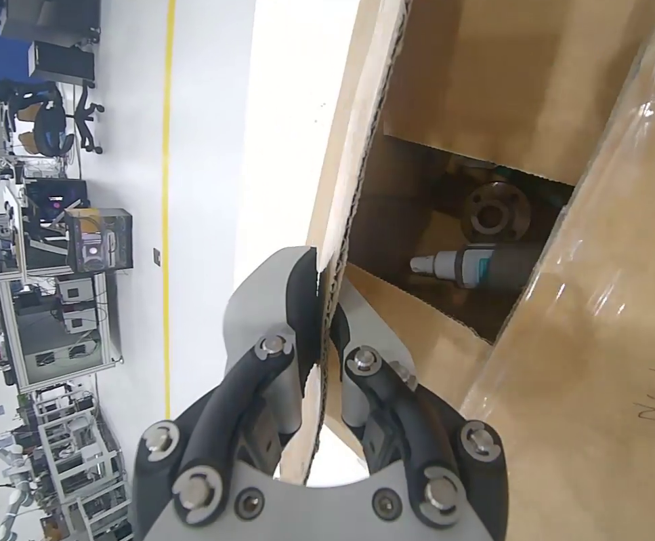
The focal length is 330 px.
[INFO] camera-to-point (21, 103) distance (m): 2.46
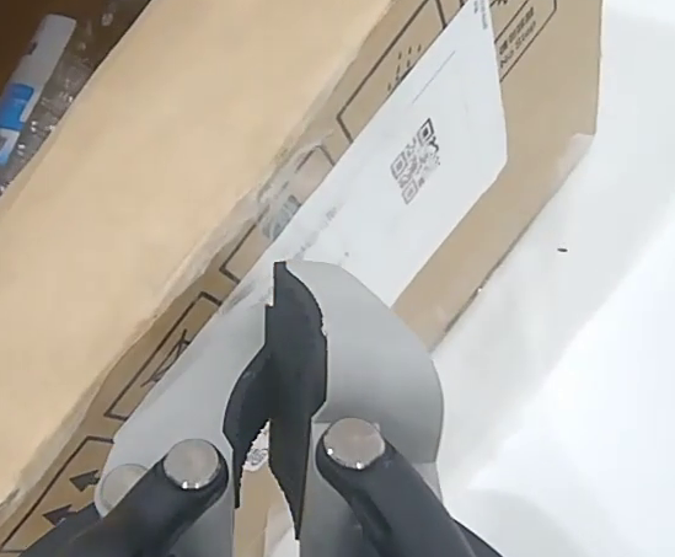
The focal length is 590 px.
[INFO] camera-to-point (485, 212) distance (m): 0.21
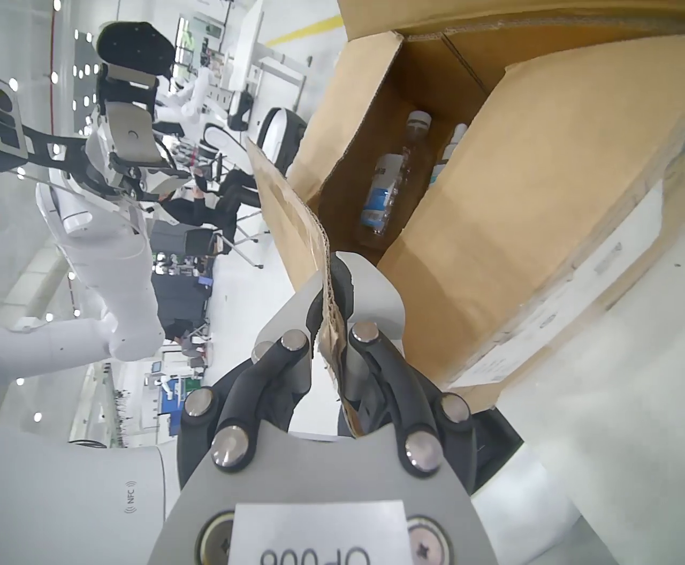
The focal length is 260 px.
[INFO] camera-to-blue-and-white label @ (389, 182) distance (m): 0.33
